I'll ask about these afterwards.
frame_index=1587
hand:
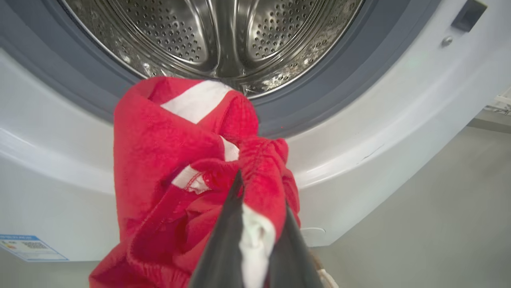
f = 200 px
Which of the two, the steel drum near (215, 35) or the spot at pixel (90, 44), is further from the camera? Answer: steel drum near (215, 35)
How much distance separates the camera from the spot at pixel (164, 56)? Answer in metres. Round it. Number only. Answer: 0.47
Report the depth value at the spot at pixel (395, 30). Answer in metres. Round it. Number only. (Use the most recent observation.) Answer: 0.14
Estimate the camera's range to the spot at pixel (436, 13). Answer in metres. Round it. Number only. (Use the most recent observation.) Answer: 0.14
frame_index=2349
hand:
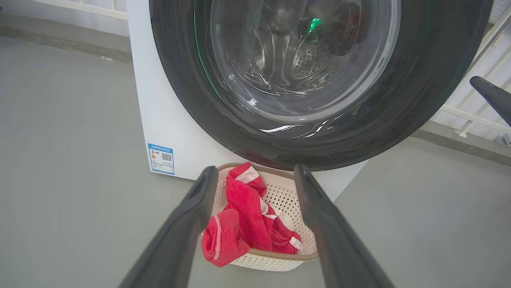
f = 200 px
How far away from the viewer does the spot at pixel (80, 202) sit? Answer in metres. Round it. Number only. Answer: 0.51
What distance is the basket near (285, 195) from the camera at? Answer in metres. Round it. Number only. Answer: 0.60
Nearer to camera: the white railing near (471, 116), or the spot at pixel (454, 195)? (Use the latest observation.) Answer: spot at pixel (454, 195)
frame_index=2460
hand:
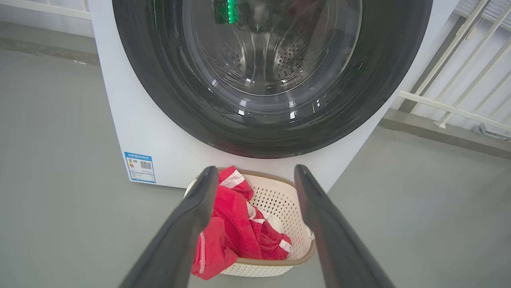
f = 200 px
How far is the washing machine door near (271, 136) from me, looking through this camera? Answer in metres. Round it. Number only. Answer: 0.43
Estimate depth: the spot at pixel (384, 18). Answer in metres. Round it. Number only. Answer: 0.30
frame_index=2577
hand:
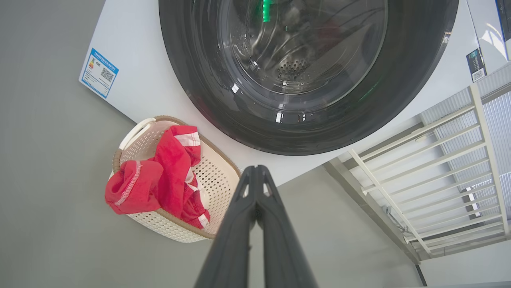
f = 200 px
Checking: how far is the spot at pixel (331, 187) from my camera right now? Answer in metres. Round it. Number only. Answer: 1.54
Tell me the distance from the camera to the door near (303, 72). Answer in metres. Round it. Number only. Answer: 0.42
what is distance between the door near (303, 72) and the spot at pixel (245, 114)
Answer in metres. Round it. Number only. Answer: 0.16
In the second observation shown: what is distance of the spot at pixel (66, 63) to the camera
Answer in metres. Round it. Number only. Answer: 1.03
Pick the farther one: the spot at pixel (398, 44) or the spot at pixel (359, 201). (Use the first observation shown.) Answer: spot at pixel (359, 201)
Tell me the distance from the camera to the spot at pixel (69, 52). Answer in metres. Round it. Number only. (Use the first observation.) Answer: 0.16
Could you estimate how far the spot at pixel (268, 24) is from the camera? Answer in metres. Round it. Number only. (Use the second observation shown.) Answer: 0.36
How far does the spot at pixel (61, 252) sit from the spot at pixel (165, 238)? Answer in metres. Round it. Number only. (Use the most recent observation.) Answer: 0.20
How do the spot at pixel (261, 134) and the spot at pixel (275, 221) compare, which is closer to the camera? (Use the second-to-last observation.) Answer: spot at pixel (261, 134)
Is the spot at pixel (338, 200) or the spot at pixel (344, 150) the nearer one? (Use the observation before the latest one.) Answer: spot at pixel (344, 150)
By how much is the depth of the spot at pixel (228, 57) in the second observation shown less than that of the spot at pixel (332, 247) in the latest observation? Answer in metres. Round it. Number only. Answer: 0.67
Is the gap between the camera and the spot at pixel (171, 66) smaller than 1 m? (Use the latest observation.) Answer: Yes
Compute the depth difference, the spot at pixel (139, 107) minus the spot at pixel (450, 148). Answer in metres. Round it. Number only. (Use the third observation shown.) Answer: -0.99
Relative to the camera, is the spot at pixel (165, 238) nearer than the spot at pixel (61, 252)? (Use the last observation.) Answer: No
